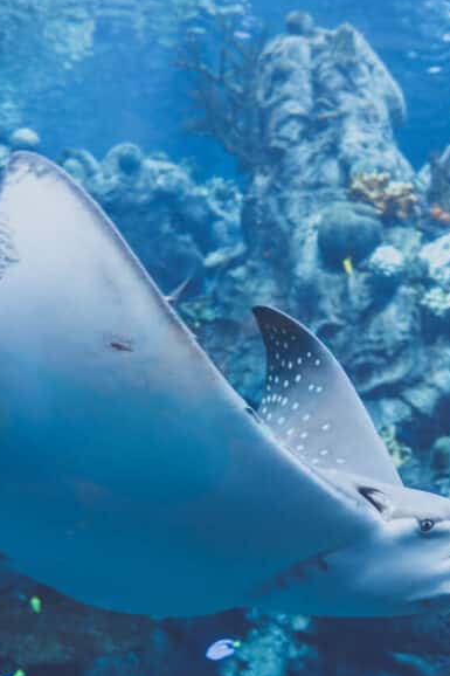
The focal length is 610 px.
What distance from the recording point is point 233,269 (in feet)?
34.6

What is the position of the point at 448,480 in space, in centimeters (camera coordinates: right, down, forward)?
(245, 157, 665)

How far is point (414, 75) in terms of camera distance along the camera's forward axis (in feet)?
109

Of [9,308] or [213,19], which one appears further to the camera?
[213,19]

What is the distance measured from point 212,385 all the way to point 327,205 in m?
9.20

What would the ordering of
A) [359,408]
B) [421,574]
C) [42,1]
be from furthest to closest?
[42,1]
[359,408]
[421,574]

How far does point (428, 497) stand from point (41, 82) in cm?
3952

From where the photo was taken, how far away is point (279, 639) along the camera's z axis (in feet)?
18.2

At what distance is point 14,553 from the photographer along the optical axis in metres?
2.44

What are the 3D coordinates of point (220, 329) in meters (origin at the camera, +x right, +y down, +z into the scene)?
(-0.07, -0.09, 8.71)

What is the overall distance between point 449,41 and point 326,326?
25.7m

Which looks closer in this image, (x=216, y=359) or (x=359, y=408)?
(x=359, y=408)

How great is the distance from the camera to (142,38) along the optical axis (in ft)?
102

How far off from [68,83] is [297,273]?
32.7 m

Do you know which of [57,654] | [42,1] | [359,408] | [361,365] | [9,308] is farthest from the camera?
[42,1]

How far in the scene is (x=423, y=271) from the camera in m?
9.07

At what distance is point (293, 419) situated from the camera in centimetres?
332

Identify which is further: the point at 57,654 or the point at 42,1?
the point at 42,1

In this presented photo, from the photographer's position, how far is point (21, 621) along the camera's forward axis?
5.19 metres

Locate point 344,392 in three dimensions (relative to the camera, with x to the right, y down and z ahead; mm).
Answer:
(605, 287, 3130)

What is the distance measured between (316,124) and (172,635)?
33.1 feet

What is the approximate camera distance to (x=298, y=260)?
9.70 meters

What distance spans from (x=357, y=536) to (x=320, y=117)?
38.0ft
